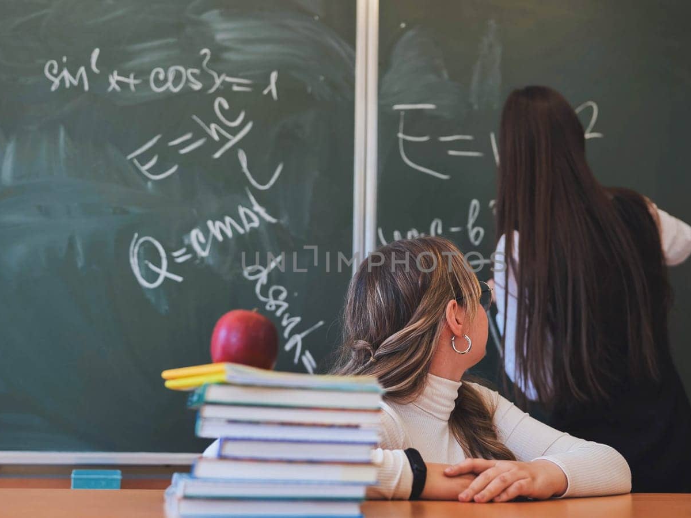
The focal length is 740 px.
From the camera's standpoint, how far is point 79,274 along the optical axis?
1904 mm

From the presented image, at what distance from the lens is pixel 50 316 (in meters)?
1.88

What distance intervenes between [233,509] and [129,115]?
1510 mm

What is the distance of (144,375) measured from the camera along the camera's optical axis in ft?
6.19

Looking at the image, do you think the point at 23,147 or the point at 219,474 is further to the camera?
the point at 23,147

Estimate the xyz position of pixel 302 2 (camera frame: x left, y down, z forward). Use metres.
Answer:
(0.12, -0.73, 2.11)

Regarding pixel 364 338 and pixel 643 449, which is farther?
pixel 643 449

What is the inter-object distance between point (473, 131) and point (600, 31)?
0.53m

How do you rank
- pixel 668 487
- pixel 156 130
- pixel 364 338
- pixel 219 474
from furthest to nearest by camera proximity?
pixel 156 130 > pixel 668 487 > pixel 364 338 > pixel 219 474

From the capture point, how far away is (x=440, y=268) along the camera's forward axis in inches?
51.3

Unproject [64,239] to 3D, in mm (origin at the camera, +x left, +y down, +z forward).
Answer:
(709, -49, 1911)

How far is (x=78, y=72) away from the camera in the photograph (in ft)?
6.51

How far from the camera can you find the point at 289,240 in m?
1.99

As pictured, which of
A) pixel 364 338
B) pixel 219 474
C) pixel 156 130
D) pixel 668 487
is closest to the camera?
pixel 219 474

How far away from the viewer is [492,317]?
2.04 meters

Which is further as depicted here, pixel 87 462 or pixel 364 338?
pixel 87 462

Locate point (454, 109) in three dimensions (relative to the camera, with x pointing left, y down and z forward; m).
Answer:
(-0.31, -0.43, 2.12)

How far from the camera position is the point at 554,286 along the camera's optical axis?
5.99ft

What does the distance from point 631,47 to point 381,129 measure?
2.77 ft

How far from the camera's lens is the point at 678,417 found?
5.67 feet

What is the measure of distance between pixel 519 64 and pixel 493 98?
14 cm

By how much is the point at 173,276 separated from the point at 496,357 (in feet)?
2.90

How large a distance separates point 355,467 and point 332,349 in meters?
1.27
